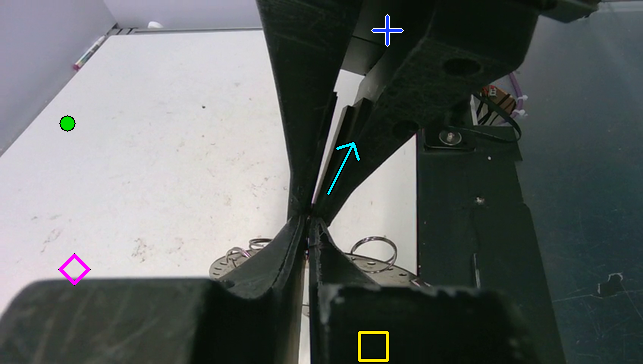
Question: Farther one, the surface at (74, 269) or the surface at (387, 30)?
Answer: the surface at (74, 269)

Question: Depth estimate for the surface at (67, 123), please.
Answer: 23.7 inches

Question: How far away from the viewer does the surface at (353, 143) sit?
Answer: 4.6 inches

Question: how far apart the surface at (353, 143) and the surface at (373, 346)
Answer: 3.6 inches

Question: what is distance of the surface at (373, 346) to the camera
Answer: 1.2 inches

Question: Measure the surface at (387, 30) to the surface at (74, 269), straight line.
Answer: 19.5 inches

